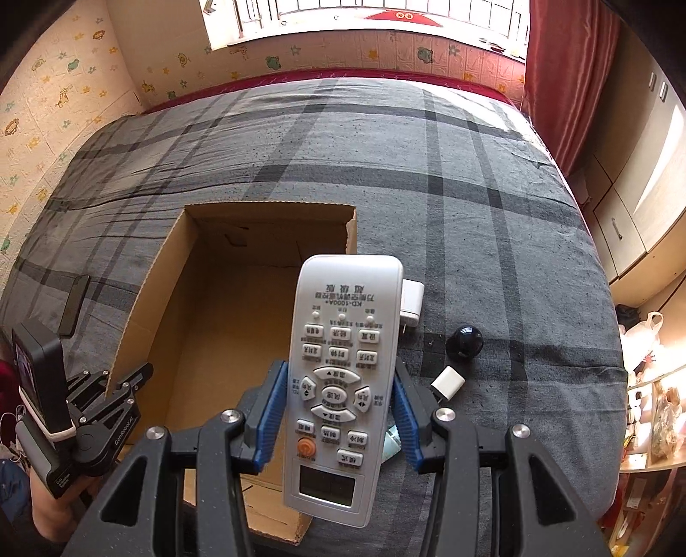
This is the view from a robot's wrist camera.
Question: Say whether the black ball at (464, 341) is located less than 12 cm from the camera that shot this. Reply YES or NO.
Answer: NO

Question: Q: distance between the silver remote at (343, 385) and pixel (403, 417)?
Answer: 3.0 cm

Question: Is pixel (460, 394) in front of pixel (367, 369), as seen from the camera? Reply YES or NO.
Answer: NO

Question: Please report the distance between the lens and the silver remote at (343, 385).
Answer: 10.6 cm

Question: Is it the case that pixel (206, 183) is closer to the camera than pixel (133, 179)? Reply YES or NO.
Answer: YES

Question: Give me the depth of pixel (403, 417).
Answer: 8.7 cm

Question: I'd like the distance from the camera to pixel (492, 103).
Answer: 55.8 cm

